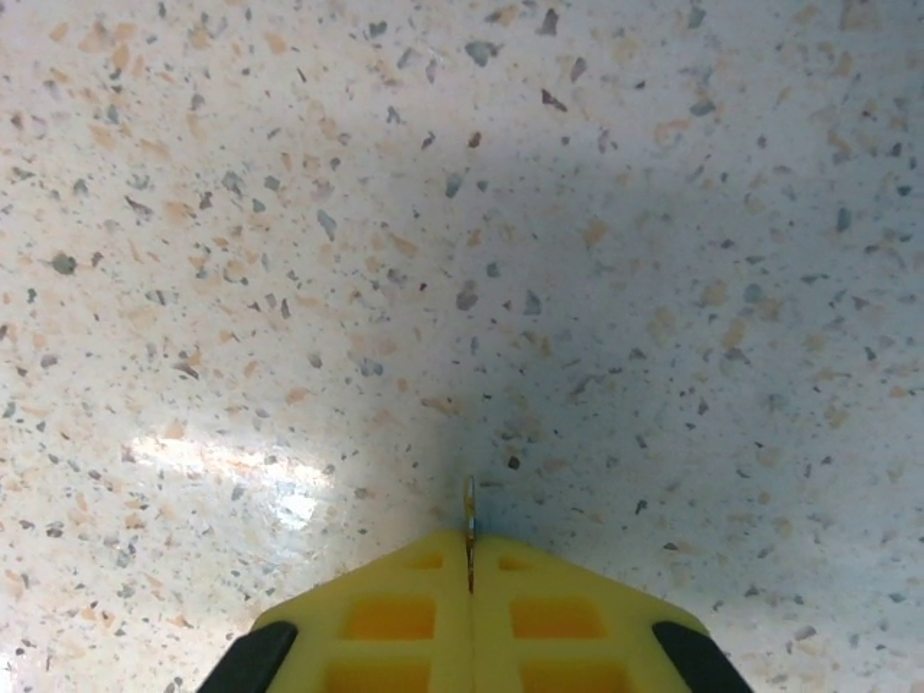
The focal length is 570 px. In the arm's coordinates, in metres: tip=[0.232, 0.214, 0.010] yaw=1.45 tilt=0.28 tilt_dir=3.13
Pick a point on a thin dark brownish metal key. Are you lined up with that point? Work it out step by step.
Thin dark brownish metal key: at (469, 508)
Spot straight below the gripper: (472, 556)
Gap right in the picture ≈ -0.001 m
Gap up in the picture ≈ 0.009 m
Picture right, in the arm's axes = (cos(yaw), sin(yaw)) = (cos(1.45), sin(1.45)) = (0.121, 0.993)
Picture up, in the arm's axes = (-sin(yaw), cos(yaw)) = (-0.993, 0.121)
Move = gap right × picture right + gap up × picture up = -0.001 × (0.121, 0.993) + 0.009 × (-0.993, 0.121) = (-0.009, 0.000) m
Goal = tip + move = (0.232, 0.214) + (-0.009, 0.000) = (0.223, 0.214) m
Distance to move = √((-0.009)² + 0.000²) = 0.009 m
Lined up (within 0.02 m)? 0.009 < 0.02, so yes
